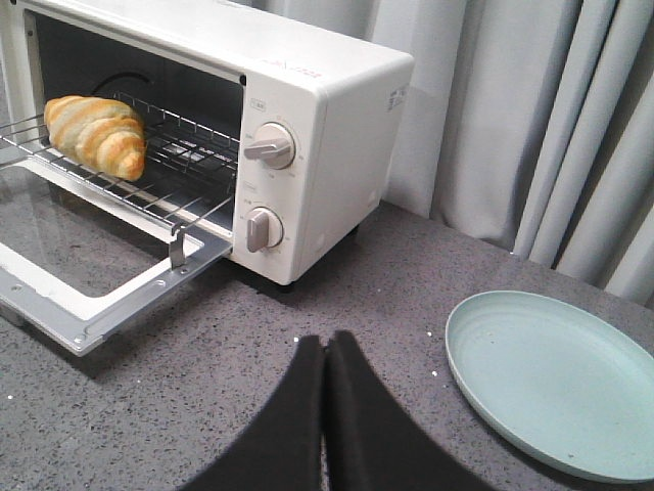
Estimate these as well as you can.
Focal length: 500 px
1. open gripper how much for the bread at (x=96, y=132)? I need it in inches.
around 2.6in
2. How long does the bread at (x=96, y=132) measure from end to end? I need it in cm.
around 10.6cm
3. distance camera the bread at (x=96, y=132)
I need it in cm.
around 45.7cm
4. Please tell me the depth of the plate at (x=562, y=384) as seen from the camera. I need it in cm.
around 44.4cm
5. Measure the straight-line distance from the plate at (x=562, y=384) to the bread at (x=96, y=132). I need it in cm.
around 47.3cm
